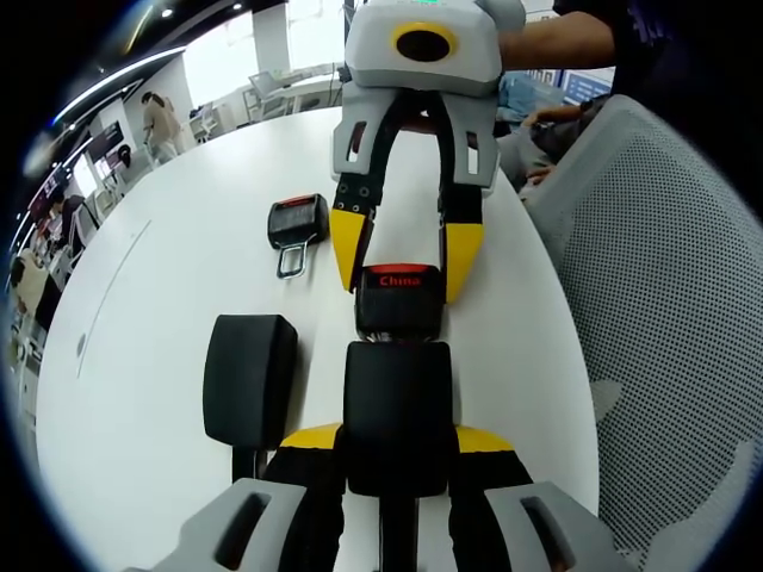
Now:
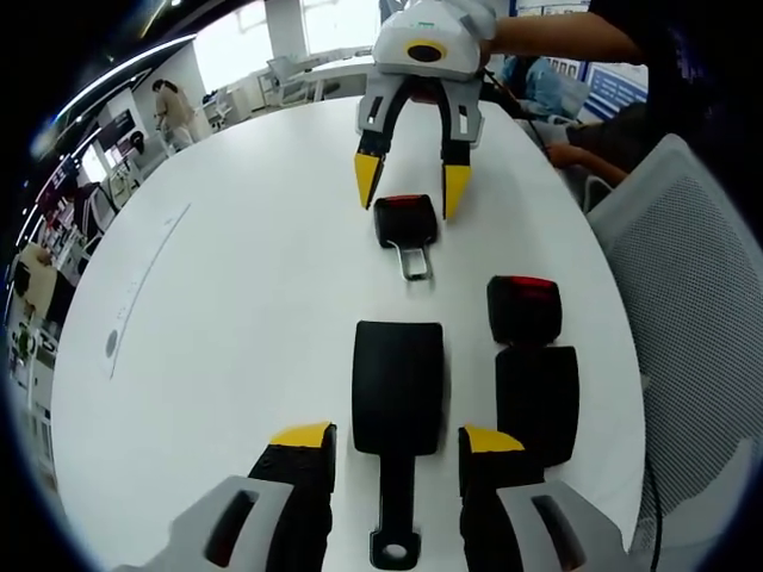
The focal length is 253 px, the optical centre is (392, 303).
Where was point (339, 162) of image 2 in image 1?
[270, 173]
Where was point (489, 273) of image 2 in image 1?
hidden
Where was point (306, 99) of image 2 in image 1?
[285, 114]
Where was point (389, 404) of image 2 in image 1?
[228, 387]
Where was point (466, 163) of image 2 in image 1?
moved
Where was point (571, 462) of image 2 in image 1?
hidden
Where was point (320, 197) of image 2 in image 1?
[244, 206]
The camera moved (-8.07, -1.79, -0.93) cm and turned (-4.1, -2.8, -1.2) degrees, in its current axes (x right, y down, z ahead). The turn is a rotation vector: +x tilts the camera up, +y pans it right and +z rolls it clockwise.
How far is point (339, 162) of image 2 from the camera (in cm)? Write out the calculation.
Same point in image 1: (270, 173)
Lens distortion: too large to triangulate
Depth ≈ 29.1 cm
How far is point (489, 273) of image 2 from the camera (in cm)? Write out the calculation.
Same point in image 1: hidden, so can't triangulate
Depth ≈ 19.4 cm
